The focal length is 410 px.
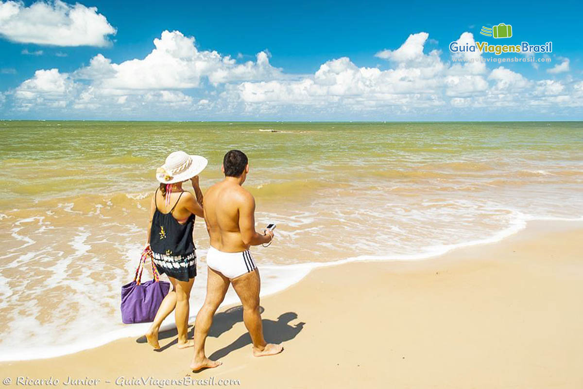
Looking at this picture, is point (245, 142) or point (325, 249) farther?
point (245, 142)

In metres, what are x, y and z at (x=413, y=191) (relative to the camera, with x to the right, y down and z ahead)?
(4.06, -0.11, 13.74)

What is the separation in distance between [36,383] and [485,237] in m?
7.53

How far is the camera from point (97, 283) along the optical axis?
19.4ft

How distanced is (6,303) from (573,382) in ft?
20.4

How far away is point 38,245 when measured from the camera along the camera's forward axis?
7.80 metres

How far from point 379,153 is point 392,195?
15.6 metres

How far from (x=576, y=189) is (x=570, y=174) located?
4.84 m

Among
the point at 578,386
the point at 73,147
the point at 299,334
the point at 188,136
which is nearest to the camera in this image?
the point at 578,386

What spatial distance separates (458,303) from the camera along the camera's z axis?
4855 mm

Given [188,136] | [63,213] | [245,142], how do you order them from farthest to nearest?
1. [188,136]
2. [245,142]
3. [63,213]

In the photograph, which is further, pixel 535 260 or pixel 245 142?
pixel 245 142

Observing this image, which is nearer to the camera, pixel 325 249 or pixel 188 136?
pixel 325 249

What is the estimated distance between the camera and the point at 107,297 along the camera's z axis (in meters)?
5.42

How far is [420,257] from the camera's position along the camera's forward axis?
22.3 ft

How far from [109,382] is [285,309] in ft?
6.75

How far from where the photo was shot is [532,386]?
330cm

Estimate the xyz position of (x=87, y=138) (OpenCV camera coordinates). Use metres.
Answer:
(-20.91, -5.69, 42.16)

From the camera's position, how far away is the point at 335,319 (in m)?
4.58

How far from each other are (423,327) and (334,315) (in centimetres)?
97

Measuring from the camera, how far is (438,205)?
441 inches

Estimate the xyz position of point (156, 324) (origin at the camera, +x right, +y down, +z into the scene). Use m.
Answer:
(-1.30, 1.25, 3.96)

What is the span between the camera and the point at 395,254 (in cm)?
702
